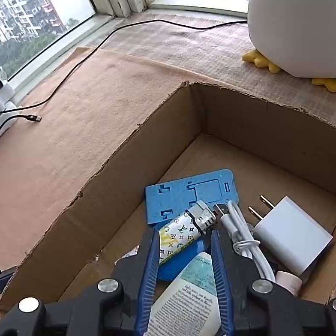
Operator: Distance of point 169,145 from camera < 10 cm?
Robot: no
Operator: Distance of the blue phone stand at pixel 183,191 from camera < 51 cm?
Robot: yes
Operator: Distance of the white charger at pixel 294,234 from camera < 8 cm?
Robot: no
